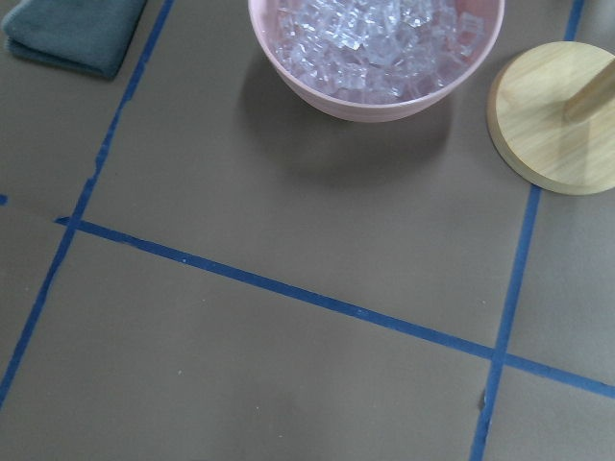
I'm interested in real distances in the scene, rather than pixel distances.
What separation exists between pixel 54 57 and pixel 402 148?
0.36 m

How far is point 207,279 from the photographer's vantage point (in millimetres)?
403

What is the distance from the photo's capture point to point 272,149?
42.7 cm

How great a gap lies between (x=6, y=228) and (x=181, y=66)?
229 millimetres

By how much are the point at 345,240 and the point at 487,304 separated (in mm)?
137

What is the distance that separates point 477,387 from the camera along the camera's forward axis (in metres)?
0.38

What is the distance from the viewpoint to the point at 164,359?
39.0cm

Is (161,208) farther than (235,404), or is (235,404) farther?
(161,208)

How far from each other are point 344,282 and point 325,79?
178 mm

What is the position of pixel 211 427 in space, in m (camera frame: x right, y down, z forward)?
(-0.082, 0.169, 0.377)

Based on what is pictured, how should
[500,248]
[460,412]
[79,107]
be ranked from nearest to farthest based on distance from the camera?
[460,412] → [500,248] → [79,107]

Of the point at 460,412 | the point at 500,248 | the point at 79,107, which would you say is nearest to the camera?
the point at 460,412

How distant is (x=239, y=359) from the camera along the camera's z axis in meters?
0.39

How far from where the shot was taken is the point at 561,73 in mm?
421

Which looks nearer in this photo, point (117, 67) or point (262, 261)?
point (262, 261)

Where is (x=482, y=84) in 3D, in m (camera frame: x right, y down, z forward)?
(0.170, -0.141, 0.433)

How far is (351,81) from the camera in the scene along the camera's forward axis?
380mm

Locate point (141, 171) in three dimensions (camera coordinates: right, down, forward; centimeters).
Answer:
(-16.0, -5.5, 42.6)

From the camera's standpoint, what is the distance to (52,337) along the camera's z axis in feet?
1.30

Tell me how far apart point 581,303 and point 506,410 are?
11.5 cm

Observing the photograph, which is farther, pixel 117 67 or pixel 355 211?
pixel 117 67

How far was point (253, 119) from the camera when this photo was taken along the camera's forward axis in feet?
1.42

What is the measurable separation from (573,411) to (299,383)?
23.0 centimetres
